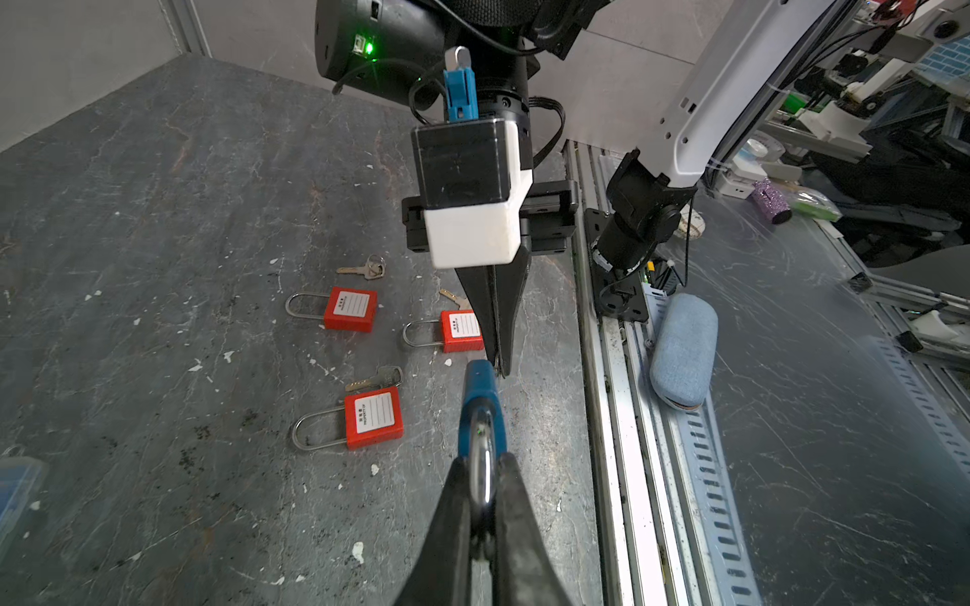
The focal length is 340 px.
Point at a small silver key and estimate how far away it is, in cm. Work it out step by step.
Location: (372, 270)
Edges: (345, 274), (384, 264)
Size in pixels = sqrt((384 - 345)^2 + (274 - 264)^2) = 40 px
True size: about 4.5 cm
Depth = focal length * true size / size in pixels = 340 * 4.5 / 40 = 38.2 cm
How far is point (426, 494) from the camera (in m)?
0.281
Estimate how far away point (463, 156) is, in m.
0.108
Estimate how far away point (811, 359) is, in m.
0.465
